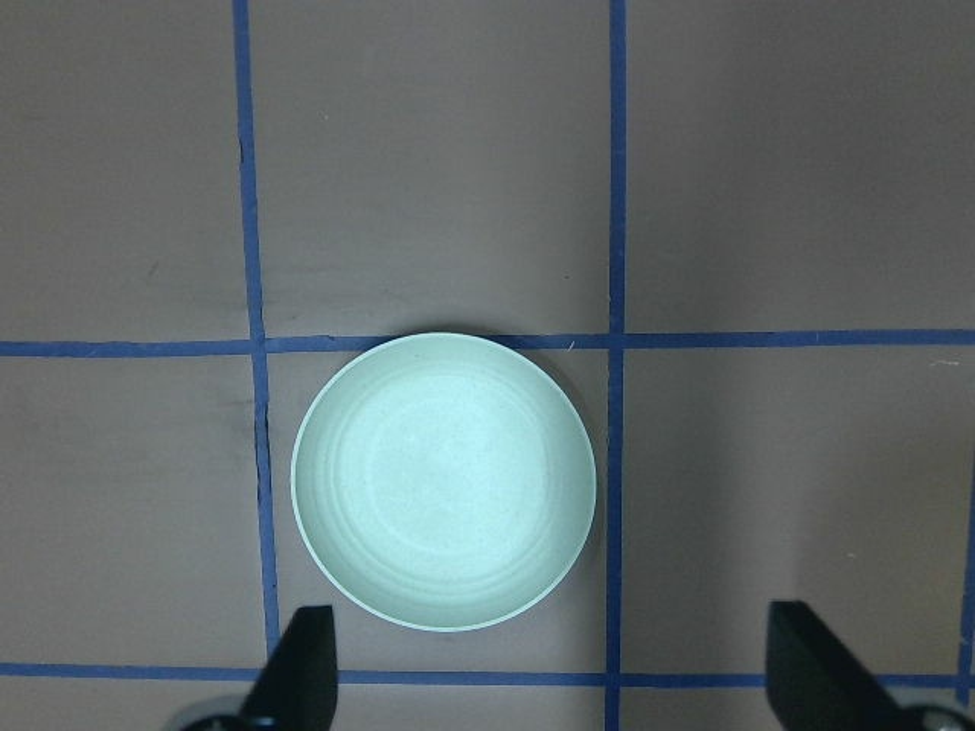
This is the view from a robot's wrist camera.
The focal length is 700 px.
The camera is separated from the plate near (444, 480) by 48.3 centimeters.
The plate near (444, 480) has a width of 20.1 centimeters.
